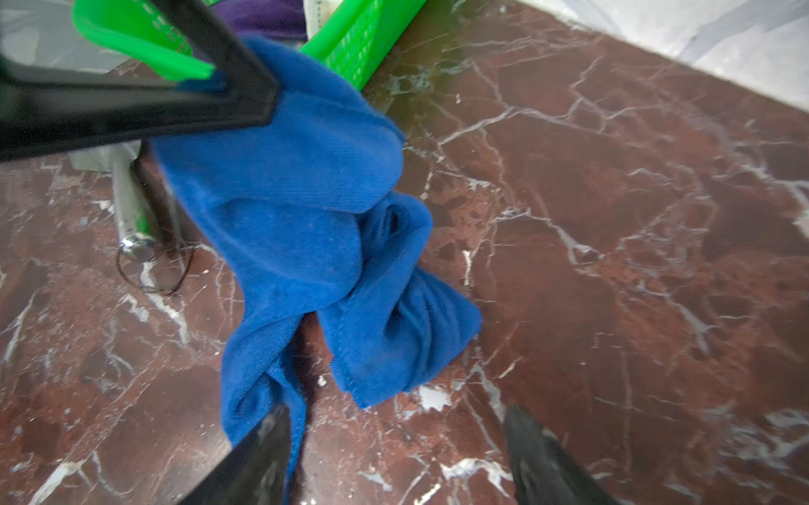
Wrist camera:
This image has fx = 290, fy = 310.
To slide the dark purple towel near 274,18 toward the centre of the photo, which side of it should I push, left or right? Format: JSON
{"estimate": "left"}
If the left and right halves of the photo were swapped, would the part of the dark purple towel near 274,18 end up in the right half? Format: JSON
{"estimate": "yes"}
